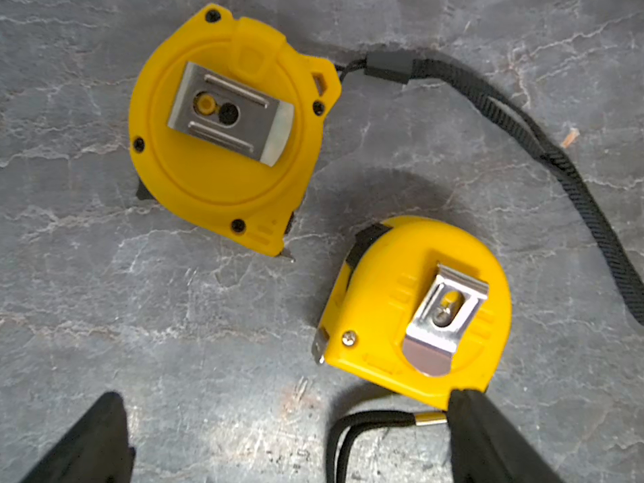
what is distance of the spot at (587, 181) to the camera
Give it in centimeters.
~18.4 centimeters
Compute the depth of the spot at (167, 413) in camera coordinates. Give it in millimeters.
~167 millimeters
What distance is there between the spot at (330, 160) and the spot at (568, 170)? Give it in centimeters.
~9.0 centimeters
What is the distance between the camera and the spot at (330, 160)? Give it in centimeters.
~16.3 centimeters
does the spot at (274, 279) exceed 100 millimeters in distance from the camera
yes
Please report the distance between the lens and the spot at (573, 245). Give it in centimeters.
~18.7 centimeters
